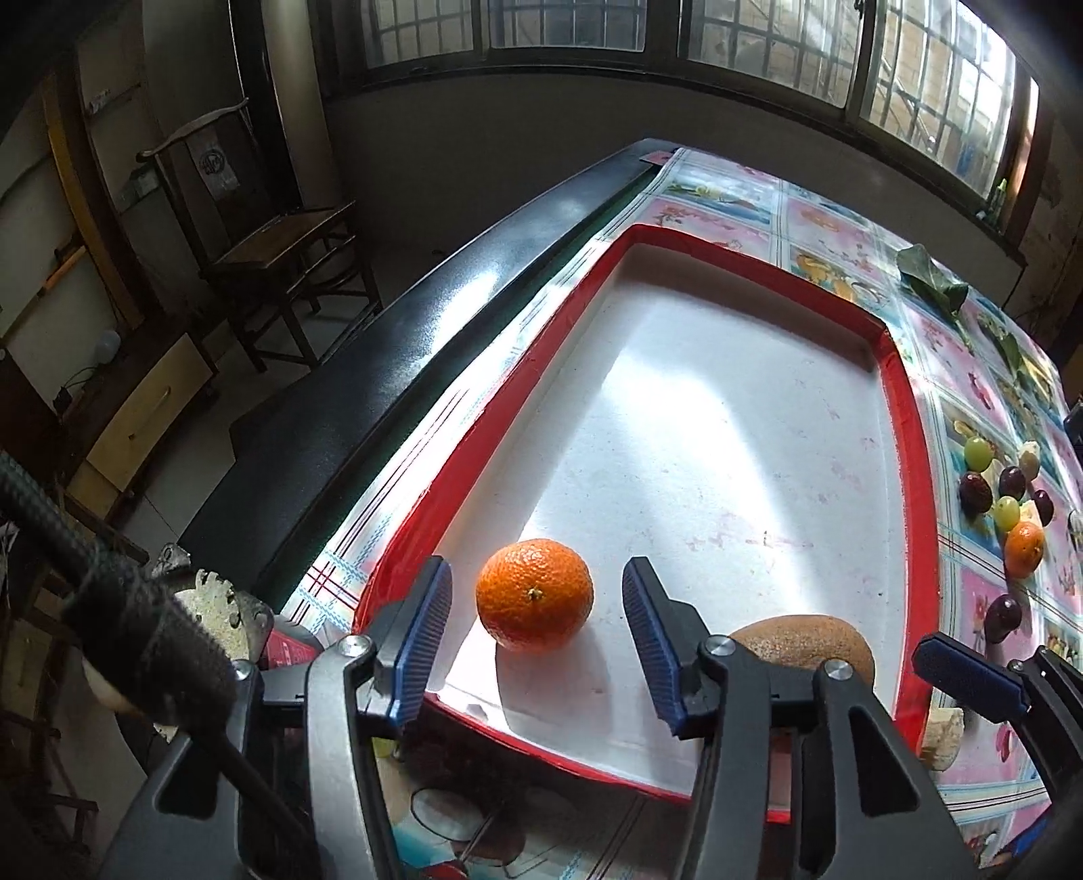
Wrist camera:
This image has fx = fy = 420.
- If I drew a straight line from the red-rimmed white tray at (704, 413) to the mandarin at (535, 591), how long would it be? Answer in millimetres. Roughly is fine. Format: JSON
- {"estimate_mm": 128}
- Tell me the width of the mandarin at (535, 591) in the real world. Answer in millimetres. Roughly is fine. Format: JSON
- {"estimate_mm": 35}
- Please tell me whether the red-rimmed white tray or the mandarin at (535, 591) is farther from the camera. Format: JSON
- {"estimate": "red-rimmed white tray"}
